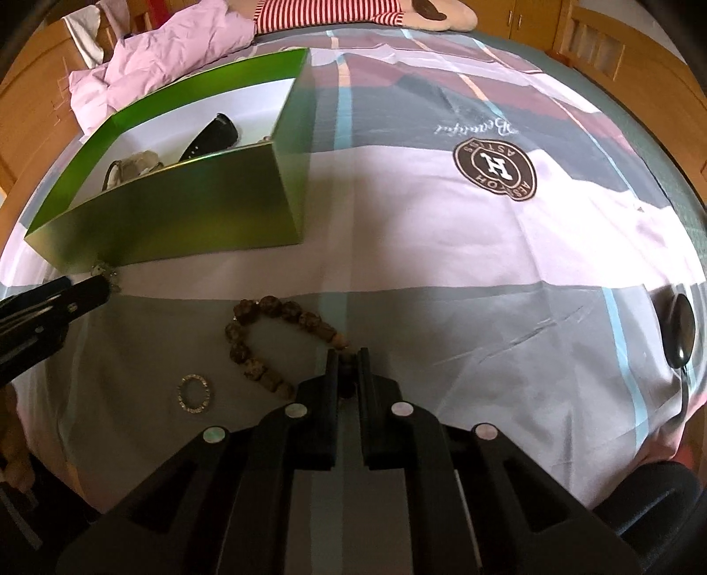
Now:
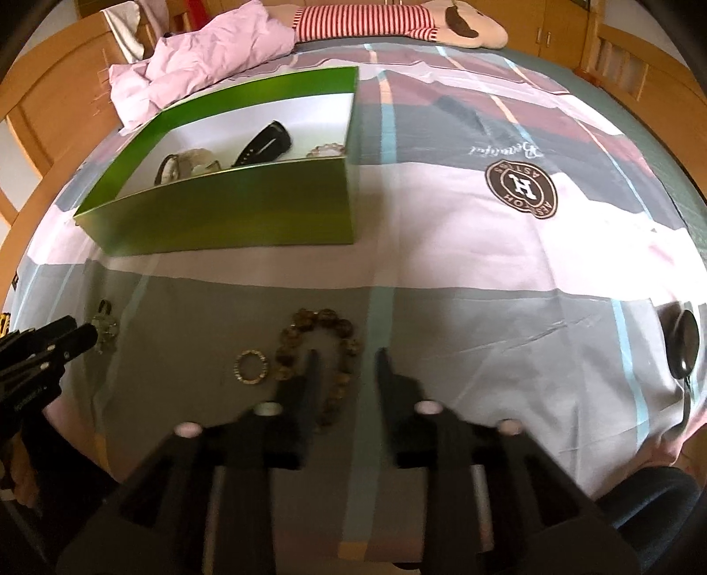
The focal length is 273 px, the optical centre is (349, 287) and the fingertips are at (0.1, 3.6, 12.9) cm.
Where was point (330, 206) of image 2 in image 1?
[269, 200]
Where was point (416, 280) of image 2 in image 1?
[373, 282]
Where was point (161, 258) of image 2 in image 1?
[111, 273]
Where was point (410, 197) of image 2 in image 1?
[367, 185]
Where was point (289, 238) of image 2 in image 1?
[231, 242]
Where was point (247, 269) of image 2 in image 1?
[190, 281]
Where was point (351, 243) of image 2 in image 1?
[298, 242]
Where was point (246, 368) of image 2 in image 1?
[189, 395]
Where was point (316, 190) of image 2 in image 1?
[252, 182]
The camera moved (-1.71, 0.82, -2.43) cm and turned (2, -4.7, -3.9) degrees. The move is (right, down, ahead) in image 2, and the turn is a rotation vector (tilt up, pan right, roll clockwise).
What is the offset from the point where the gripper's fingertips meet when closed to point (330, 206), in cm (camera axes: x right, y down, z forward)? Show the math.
Same point in image 1: (269, 200)
Lens distortion: too large to triangulate
Estimated depth ≈ 15.7 cm
Right of the camera = (x - centre x) × depth / focal length = (330 - 349) × 15.7 / 273 = -1.1 cm
Down from the camera = (y - centre y) × depth / focal length = (206 - 287) × 15.7 / 273 = -4.7 cm
From the fingertips = (right, down, depth) - fingertips = (-1.1, -4.7, 15.7) - (0.1, 3.6, 12.9) = (-1.2, -8.3, 2.8) cm
Would the fingertips close on that exact spot? no
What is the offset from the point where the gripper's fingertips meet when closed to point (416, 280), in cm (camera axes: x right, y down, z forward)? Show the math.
Same point in image 1: (373, 282)
Lens distortion: small
With the camera's turn undone = (373, 282) rotated by (-2, 4.7, 3.9) degrees = (396, 294)
Disparity in x = 396 - 416 = -20 px
Pixels from centre = 396 - 349 = 47 px
Depth = (focal length × move right - pixels from centre × move ahead) / disparity = (273 × (-1.71) - 47 × (-2.43)) / (-20) = (-466.83 - (-114.21)) / (-20) = -352.62 / (-20) = 17.6 cm
Right of the camera = (x - centre x) × depth / focal length = (416 - 349) × 17.6 / 273 = 4.3 cm
Down from the camera = (y - centre y) × depth / focal length = (280 - 287) × 17.6 / 273 = -0.5 cm
From the fingertips = (right, down, depth) - fingertips = (4.3, -0.5, 17.6) - (0.1, 3.6, 12.9) = (4.2, -4.1, 4.7) cm
Would the fingertips close on that exact spot? no
